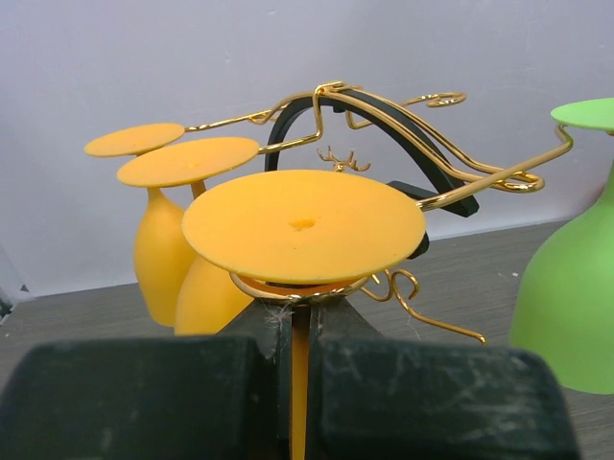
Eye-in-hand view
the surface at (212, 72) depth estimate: 46 centimetres
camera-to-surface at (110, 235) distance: 55 centimetres
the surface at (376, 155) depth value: 54 centimetres
